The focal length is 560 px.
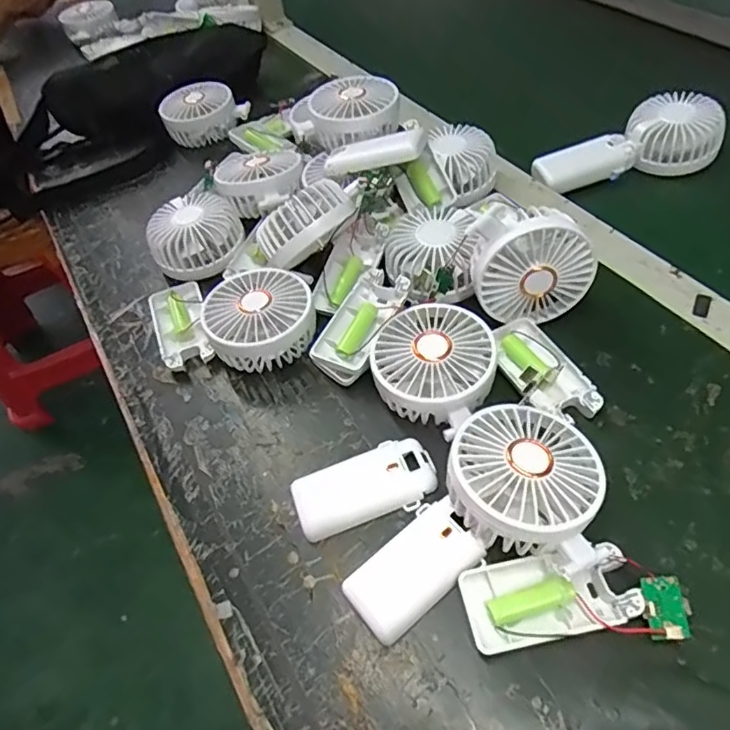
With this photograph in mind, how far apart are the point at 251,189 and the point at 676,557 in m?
0.46

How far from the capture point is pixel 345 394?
43.2 centimetres

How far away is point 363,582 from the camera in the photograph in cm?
33.4

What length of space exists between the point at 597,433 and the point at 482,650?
166mm

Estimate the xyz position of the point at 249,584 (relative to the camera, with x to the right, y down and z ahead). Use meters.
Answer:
(-0.072, 0.136, 0.350)

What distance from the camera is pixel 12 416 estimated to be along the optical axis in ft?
4.78

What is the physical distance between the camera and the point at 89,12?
99.3cm

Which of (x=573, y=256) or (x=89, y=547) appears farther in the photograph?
(x=89, y=547)

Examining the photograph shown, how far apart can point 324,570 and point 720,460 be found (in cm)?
26.4

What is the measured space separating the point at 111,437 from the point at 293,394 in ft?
4.09

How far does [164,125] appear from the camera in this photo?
68.7cm

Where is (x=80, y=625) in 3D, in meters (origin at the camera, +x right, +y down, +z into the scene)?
(-0.588, 0.538, 1.161)

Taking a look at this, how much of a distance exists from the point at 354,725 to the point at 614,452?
0.23 m

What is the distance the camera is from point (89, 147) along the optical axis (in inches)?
29.07

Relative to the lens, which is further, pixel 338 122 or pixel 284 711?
pixel 338 122

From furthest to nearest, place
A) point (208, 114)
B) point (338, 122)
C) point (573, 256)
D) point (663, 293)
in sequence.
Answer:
point (208, 114) > point (338, 122) > point (663, 293) > point (573, 256)

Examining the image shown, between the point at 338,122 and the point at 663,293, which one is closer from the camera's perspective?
the point at 663,293

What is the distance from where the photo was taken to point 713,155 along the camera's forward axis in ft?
1.84

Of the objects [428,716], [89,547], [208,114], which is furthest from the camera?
[89,547]

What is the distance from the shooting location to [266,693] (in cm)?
31.1

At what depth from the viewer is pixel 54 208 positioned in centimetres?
66.6

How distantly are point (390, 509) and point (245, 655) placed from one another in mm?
120

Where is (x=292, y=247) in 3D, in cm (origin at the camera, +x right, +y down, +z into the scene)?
(-5.8, -9.5, 45.1)
